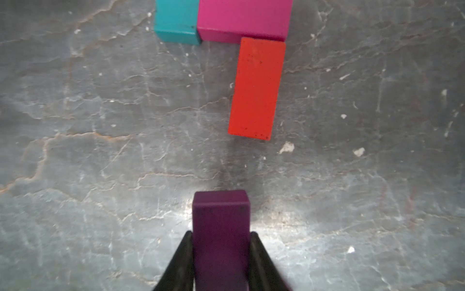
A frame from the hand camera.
| left/right shift for the teal square @ (176, 22) | left by 35 millimeters |
| TCP approach offset of the teal square @ (176, 22) | 71 millimeters |
| the purple block @ (221, 222) range from camera | 78 millimeters |
| horizontal and vertical fingertip correction for the slightly skewed red rectangle @ (255, 88) | right by 19 millimeters / up by 71 millimeters |
| TCP delta to the magenta rectangle @ (244, 17) | right by 11 millimeters / up by 110 millimeters / forward by 68 millimeters |
| in-plane offset from the gripper's centerline to the purple block @ (221, 222) | left by 2 millimeters / up by 22 millimeters |
| gripper advance to level with the slightly skewed red rectangle @ (255, 88) | 51 millimeters |
